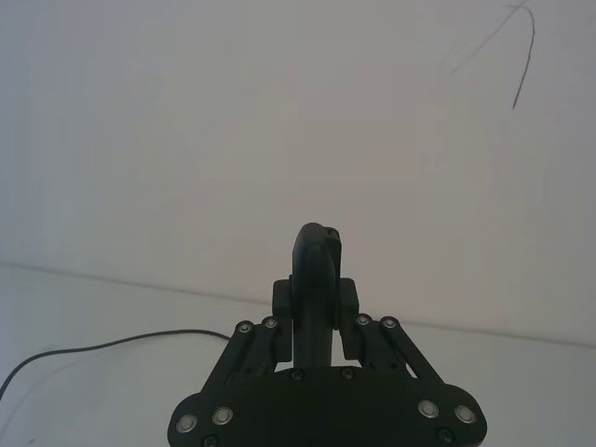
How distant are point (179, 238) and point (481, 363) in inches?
19.59

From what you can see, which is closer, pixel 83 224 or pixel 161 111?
pixel 161 111

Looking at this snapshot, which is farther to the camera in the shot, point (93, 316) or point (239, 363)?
point (93, 316)

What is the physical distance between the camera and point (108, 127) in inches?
23.49

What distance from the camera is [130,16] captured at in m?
0.520

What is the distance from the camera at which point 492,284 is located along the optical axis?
0.516 meters

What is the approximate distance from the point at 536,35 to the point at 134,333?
639 millimetres

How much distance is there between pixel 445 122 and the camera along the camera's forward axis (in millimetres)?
463

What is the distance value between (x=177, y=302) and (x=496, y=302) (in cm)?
49.7

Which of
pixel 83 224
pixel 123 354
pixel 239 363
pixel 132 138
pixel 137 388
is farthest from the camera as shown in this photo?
pixel 83 224

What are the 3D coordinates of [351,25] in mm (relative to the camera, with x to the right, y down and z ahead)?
(64, -246, 451)

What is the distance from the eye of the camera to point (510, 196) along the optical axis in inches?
18.63

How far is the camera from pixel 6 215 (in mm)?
731

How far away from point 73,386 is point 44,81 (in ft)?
1.597

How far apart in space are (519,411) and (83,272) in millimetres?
759

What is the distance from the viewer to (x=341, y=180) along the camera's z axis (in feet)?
1.715

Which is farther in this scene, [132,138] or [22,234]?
[22,234]

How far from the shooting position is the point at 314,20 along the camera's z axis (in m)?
0.460

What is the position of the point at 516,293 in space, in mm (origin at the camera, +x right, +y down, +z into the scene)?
(305, 99, 512)

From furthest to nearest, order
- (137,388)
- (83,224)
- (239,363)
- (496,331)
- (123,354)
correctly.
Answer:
(83,224)
(496,331)
(123,354)
(137,388)
(239,363)

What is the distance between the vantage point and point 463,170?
0.478 meters

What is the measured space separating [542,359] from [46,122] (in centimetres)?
84.3

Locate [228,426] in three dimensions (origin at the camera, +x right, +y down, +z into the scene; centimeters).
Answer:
(-1.9, 5.4, 9.6)
